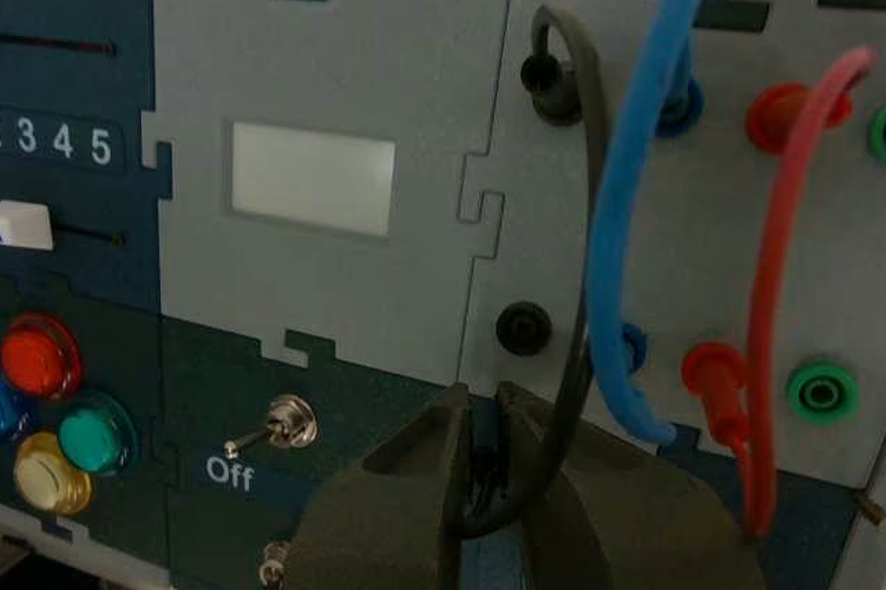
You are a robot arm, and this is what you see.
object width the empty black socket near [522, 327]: 1.4cm
